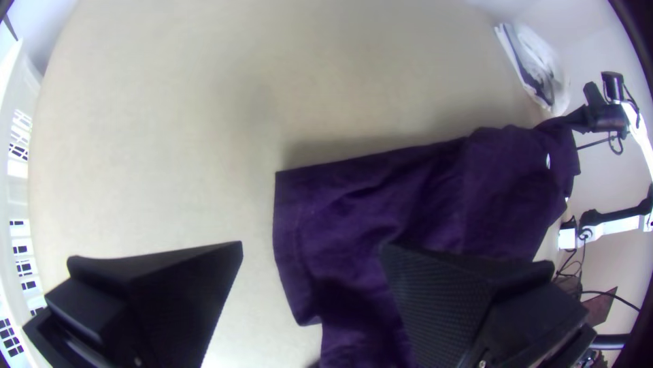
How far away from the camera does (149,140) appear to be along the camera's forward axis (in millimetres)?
138

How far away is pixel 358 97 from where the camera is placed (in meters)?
0.190

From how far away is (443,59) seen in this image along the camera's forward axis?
245 mm

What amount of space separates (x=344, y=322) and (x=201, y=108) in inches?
7.20

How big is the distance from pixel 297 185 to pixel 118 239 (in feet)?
0.440

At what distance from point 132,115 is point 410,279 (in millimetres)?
204

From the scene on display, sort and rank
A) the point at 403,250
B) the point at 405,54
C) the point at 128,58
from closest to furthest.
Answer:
the point at 403,250 < the point at 128,58 < the point at 405,54

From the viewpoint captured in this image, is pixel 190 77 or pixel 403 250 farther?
pixel 190 77

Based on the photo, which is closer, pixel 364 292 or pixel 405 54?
pixel 364 292

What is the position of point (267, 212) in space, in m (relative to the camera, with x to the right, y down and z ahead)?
(-0.028, 0.016, 0.155)

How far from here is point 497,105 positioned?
276 millimetres

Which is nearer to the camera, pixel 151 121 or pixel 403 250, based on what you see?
pixel 403 250

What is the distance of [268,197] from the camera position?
0.157 m

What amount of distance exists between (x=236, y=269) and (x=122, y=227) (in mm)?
100

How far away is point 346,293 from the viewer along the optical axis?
15.0 centimetres

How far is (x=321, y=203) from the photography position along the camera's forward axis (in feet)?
0.483

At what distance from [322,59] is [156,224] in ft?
0.616

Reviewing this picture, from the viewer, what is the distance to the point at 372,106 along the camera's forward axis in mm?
193

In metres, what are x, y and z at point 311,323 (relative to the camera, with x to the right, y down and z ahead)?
(0.001, 0.093, 0.144)

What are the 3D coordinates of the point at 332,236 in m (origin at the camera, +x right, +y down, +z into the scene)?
(0.015, 0.031, 0.151)

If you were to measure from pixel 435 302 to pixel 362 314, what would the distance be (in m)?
0.101

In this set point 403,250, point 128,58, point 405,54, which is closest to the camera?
point 403,250

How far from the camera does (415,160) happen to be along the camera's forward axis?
0.556ft
